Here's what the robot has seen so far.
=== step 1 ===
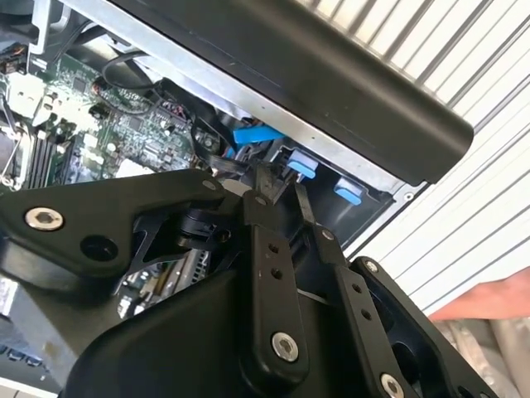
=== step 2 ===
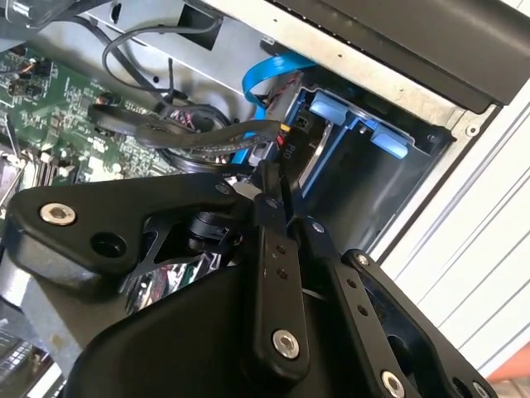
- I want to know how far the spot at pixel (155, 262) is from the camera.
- 0.098 metres
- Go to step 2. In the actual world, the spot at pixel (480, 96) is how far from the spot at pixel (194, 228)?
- 0.119 metres
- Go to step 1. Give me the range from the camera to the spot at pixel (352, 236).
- 0.203 metres
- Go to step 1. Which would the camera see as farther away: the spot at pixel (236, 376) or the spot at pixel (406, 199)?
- The spot at pixel (406, 199)
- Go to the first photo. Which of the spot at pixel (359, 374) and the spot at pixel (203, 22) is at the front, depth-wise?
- The spot at pixel (359, 374)
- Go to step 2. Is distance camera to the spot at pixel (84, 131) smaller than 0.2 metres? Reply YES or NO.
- NO
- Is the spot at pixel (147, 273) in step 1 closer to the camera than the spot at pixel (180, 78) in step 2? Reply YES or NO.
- NO
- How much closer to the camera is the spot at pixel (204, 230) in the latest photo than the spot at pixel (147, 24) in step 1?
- 0.032 metres
